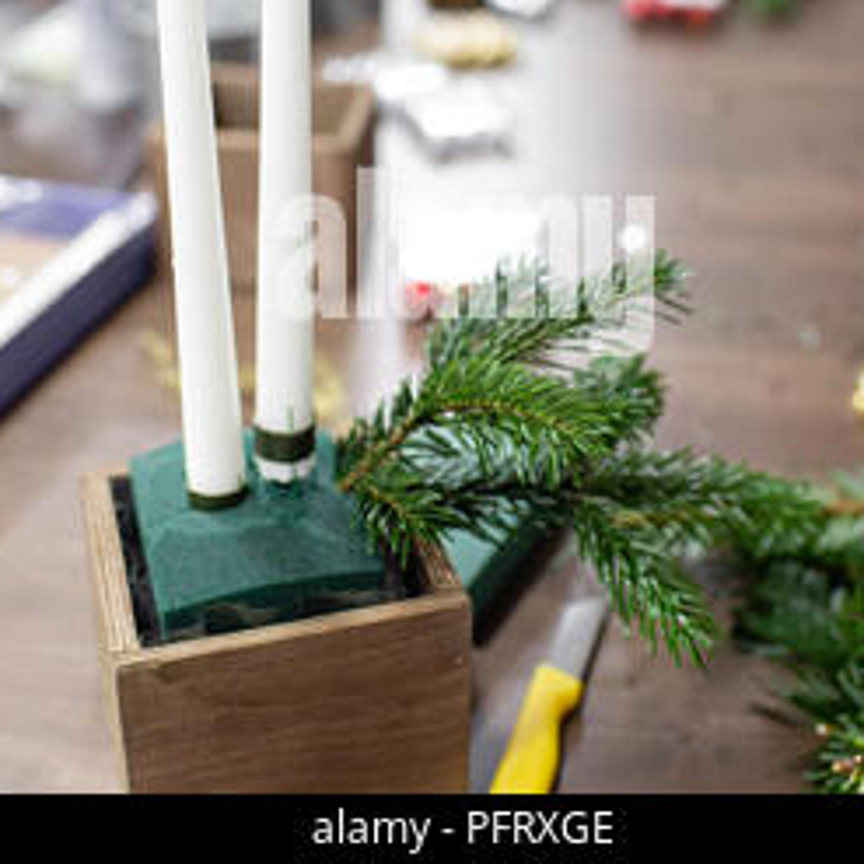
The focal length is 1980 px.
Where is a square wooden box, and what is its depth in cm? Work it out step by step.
Location: (288, 690)
Opposite edges: (103, 666), (466, 711)
Size in pixels = sqrt((466 - 103)^2 + (711 - 666)^2) = 366 px
True size: about 11.8 cm
Distance = focal length * true size / size in pixels = 1980 * 11.8 / 366 = 63.8 cm
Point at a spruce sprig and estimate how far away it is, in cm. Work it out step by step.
Location: (561, 445)
Opposite edges: (425, 372), (806, 529)
Size in pixels = sqrt((806 - 425)^2 + (529 - 372)^2) = 412 px
True size: about 14.0 cm
Distance = focal length * true size / size in pixels = 1980 * 14.0 / 412 = 67.3 cm
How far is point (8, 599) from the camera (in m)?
0.776
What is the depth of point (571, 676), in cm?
73.8
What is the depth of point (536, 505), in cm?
67.8
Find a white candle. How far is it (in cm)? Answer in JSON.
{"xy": [285, 152], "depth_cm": 60.7}
